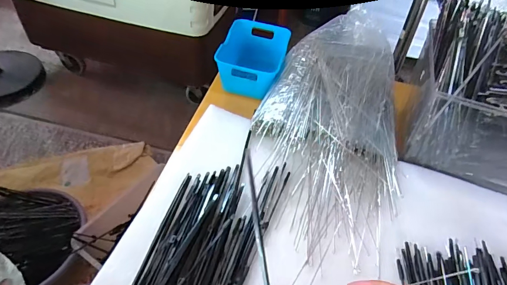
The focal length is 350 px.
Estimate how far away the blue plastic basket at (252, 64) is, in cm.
62.2
